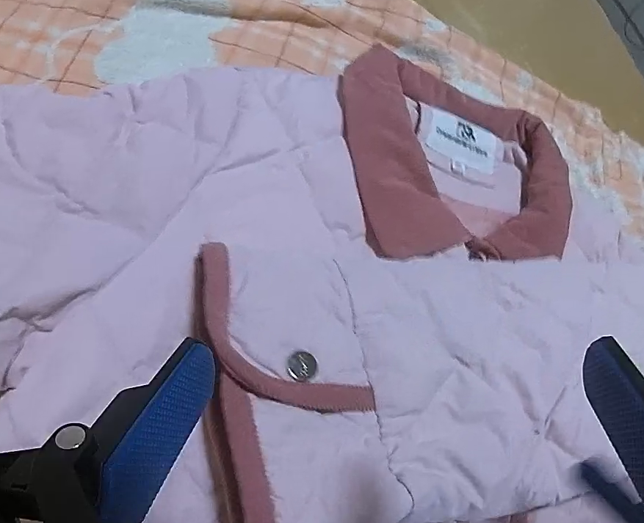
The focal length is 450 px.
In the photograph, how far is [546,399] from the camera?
0.240m

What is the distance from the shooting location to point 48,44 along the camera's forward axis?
0.272 m

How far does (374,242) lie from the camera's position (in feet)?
0.943

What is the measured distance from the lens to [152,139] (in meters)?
0.247

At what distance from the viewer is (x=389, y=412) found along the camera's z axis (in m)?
0.213

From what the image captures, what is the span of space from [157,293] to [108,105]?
0.400 ft

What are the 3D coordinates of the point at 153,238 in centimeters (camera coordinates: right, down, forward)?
(-8.9, -1.1, 22.6)

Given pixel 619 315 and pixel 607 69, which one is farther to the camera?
pixel 607 69

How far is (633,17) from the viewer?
138.1 centimetres

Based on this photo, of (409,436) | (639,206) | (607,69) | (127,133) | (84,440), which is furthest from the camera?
(607,69)

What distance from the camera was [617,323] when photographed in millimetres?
301

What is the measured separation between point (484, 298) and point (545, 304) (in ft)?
0.179

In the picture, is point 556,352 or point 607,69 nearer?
point 556,352

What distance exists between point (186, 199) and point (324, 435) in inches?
5.63

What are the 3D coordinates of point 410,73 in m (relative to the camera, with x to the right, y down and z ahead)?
(0.075, -0.166, 0.369)

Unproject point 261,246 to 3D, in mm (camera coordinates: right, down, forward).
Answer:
(-34, -8, 252)

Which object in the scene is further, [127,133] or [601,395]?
[127,133]

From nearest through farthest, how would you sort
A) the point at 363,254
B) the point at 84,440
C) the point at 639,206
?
the point at 84,440 → the point at 363,254 → the point at 639,206

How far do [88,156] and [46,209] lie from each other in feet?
0.132

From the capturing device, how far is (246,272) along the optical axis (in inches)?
8.61

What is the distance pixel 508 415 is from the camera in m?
0.229

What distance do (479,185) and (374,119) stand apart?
0.110 meters

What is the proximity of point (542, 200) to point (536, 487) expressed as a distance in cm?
24.1
